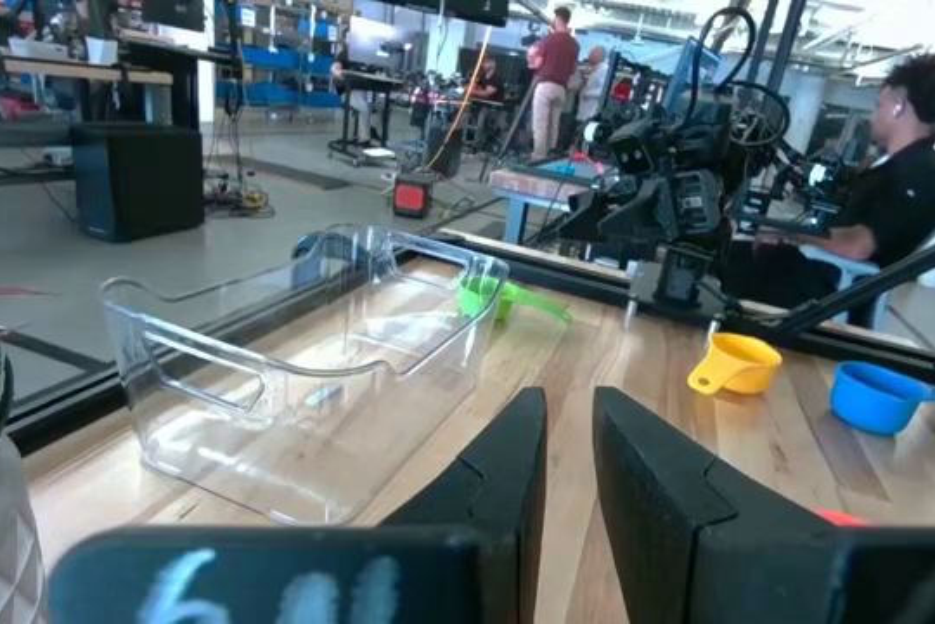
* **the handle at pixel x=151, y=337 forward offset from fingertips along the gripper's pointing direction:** 16.9 centimetres
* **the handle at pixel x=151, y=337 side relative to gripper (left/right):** left
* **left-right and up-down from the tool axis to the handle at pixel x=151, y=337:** left: 20.2 centimetres / down: 5.2 centimetres
